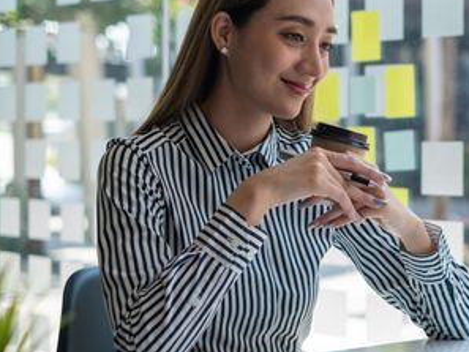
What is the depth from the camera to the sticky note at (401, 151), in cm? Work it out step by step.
Edge pixels: (399, 130), (399, 172)
Real size across the view ≈ 12.5 cm
Apparent size = 172 − 130 = 42 px
Focal length ≈ 1030 px
Distance from the camera = focal length × real size ÷ apparent size = 1030 × 12.5 ÷ 42 = 306.5 cm
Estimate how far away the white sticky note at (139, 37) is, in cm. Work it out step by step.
Edge pixels: (141, 14), (140, 59)
Real size across the view ≈ 16.5 cm
Apparent size = √((141 − 140)² + (59 − 14)²) = 45 px
Distance from the camera = focal length × real size ÷ apparent size = 1030 × 16.5 ÷ 45 = 377.7 cm
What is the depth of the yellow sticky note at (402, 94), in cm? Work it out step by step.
Edge pixels: (400, 64), (399, 118)
Real size across the view ≈ 16.2 cm
Apparent size = √((400 − 399)² + (118 − 64)²) = 54 px
Distance from the camera = focal length × real size ÷ apparent size = 1030 × 16.2 ÷ 54 = 309.0 cm
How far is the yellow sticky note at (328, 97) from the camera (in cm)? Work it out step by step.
Edge pixels: (331, 71), (331, 122)
Real size across the view ≈ 16.0 cm
Apparent size = 122 − 71 = 51 px
Distance from the camera = focal length × real size ÷ apparent size = 1030 × 16.0 ÷ 51 = 323.1 cm
